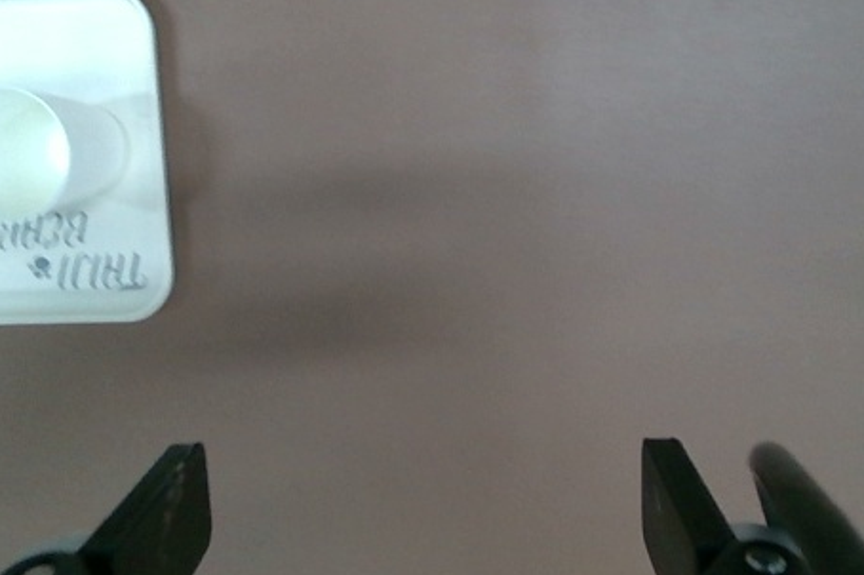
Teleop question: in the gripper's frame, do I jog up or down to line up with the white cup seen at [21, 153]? up
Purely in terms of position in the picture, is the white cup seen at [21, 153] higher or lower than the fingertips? higher
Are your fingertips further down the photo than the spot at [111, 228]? yes
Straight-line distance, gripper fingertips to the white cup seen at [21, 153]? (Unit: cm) 39.6
